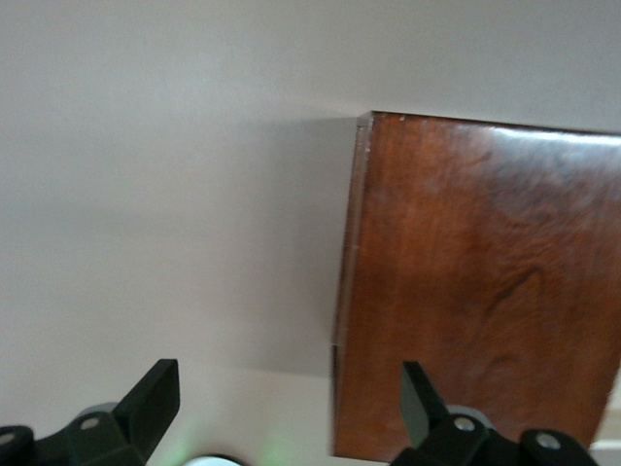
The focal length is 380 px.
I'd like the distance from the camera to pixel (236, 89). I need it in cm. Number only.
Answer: 50.8
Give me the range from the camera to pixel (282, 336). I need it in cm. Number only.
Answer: 59.9
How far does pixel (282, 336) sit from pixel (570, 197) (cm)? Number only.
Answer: 43.7
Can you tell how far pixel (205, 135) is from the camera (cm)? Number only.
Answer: 52.7
